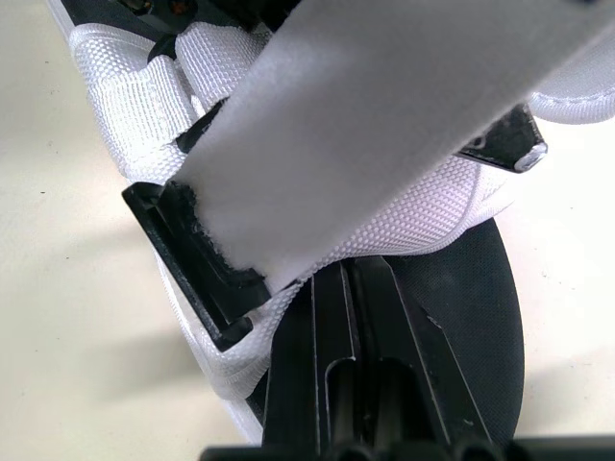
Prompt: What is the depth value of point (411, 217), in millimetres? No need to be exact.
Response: 81 mm

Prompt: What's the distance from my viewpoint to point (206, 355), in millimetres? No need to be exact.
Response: 86 mm

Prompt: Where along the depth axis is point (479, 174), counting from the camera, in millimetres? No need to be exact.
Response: 85 mm

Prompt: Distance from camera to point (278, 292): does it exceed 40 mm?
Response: Yes

